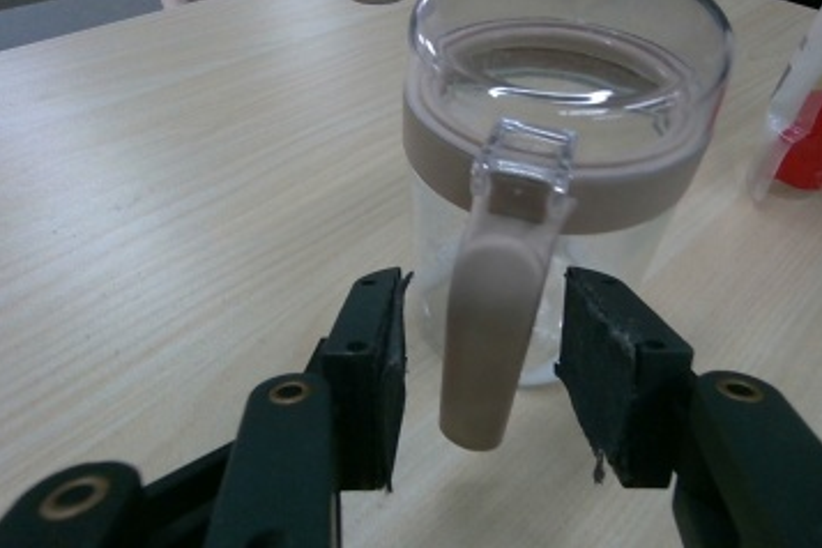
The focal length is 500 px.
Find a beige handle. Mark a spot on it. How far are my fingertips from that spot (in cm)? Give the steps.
Where the fingertips would meet: pixel (489, 305), depth ≈ 11.4 cm
Beige handle: pixel (489, 330), depth ≈ 8.3 cm
Forward = object depth - fingertip depth = 8.3 - 11.4 = -3.1 cm
Right of the fingertips ≈ -0.3 cm
Down from the fingertips ≈ 0.2 cm
Straight-line distance = √(forward² + right² + down²) = √((-3.1)² + (-0.3)² + 0.2²) = 3.1 cm
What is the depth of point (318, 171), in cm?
24.9
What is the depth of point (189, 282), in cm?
20.0
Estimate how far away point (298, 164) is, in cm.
25.3
